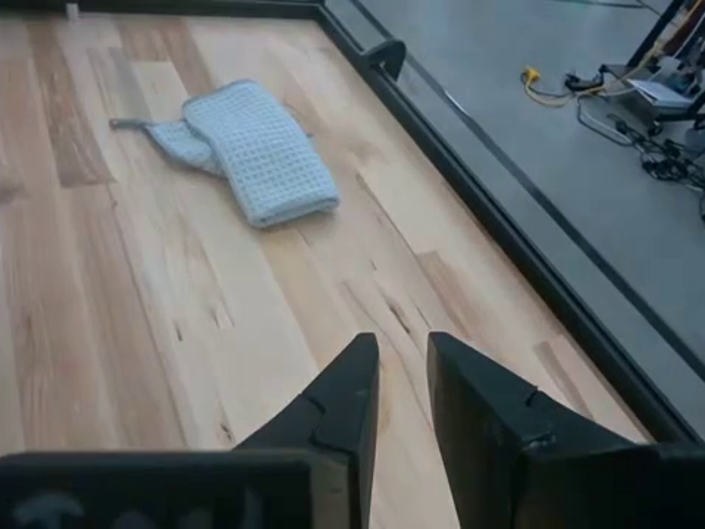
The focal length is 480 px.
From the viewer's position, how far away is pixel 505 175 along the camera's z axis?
7.035 feet

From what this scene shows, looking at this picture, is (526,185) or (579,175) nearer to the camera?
(526,185)

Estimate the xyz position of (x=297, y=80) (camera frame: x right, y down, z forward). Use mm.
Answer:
(-66, -220, 571)

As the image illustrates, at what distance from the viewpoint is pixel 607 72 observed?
10.006ft

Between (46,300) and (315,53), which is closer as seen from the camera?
(46,300)

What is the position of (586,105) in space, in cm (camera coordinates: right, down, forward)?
(141.5, -96.3, 286.3)

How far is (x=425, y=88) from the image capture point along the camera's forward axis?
8.105ft

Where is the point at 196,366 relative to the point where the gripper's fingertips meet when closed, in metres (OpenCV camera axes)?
(-0.115, 0.048, 0.207)

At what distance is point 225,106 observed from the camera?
456 millimetres

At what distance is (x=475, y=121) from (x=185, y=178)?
2197 millimetres

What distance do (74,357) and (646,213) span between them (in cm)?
252.2

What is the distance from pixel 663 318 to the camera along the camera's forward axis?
5.857 feet

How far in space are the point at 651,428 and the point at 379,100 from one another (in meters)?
0.45

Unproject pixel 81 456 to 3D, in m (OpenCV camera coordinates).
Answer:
(-0.021, 0.015, 0.036)

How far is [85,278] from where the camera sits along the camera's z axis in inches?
13.21

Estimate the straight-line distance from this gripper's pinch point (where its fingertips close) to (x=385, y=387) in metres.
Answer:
0.24

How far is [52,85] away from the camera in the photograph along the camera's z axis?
453 millimetres

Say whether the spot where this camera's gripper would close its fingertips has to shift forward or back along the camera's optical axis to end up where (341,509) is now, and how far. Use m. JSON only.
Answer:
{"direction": "back", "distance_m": 0.062}

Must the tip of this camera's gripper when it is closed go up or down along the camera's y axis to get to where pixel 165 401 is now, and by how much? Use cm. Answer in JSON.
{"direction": "down", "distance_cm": 6.6}

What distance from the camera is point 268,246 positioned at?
0.40 m

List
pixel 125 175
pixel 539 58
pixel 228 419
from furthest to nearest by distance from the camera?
pixel 539 58, pixel 125 175, pixel 228 419

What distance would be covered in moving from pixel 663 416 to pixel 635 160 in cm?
264.0

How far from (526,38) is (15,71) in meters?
3.48

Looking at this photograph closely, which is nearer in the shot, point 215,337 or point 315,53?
point 215,337

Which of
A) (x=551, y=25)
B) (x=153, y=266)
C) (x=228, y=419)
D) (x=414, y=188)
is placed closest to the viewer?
(x=228, y=419)

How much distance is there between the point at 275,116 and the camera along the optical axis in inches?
17.73

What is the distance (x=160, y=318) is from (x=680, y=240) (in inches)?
97.76
